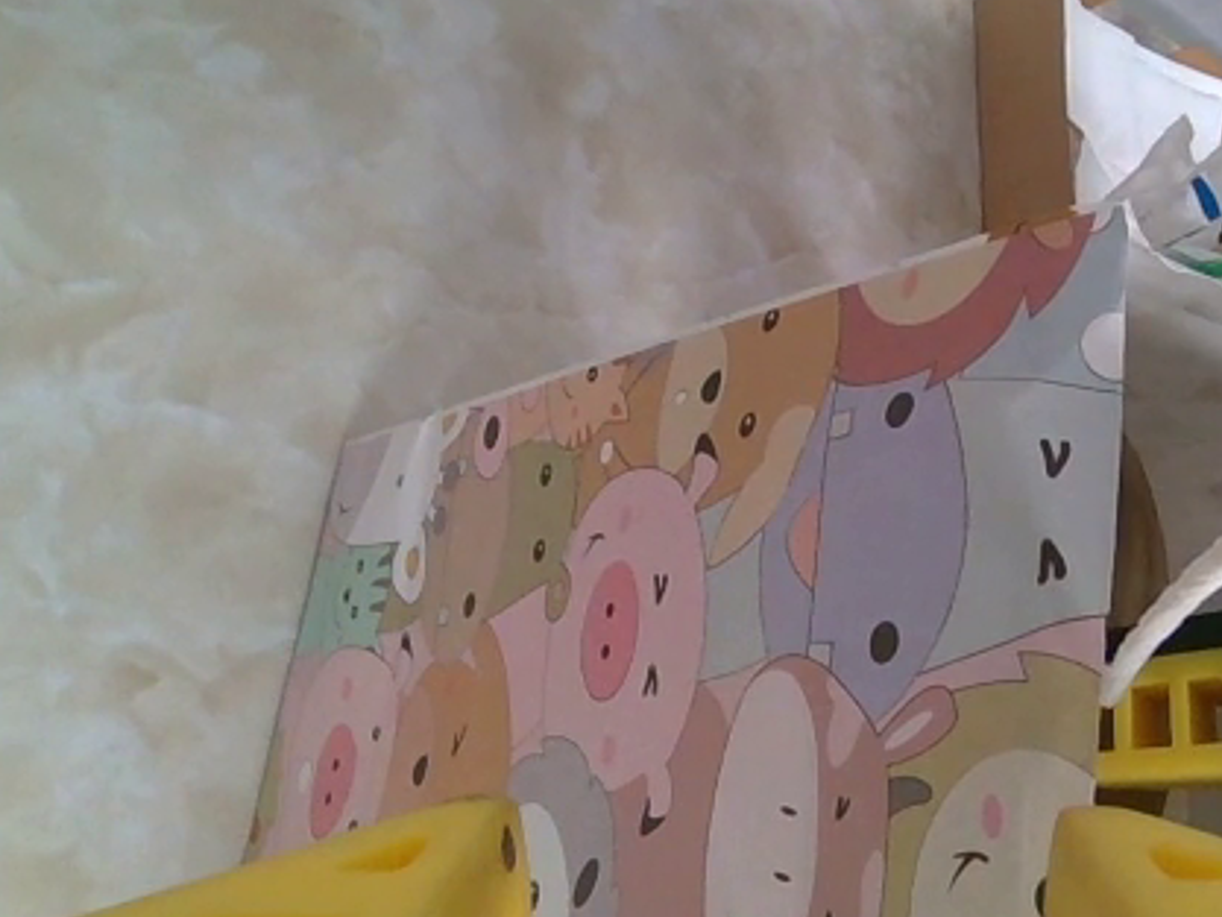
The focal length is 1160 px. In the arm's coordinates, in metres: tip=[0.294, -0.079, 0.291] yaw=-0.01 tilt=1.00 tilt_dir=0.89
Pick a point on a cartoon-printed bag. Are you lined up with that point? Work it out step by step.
Cartoon-printed bag: at (737, 596)
Going straight down, the gripper lands at: (13, 778)
Error right in the image ≈ 0.055 m
Error up in the image ≈ 0.033 m
Image right, in the arm's axes = (cos(yaw), sin(yaw)) = (cos(-0.01), sin(-0.01)) = (1.000, -0.010)
Image up, in the arm's axes = (-sin(yaw), cos(yaw)) = (0.010, 1.000)
Move = error right · image right + error up · image up = 0.055 · (1.000, -0.010) + 0.033 · (0.010, 1.000) = (0.055, 0.032) m
Target = tip + move = (0.294, -0.079) + (0.055, 0.032) = (0.349, -0.047) m
Length of the move = √(0.055² + 0.032²) = 0.064 m
Lined up (within 0.02 m)? 0.064 ≥ 0.02, so no
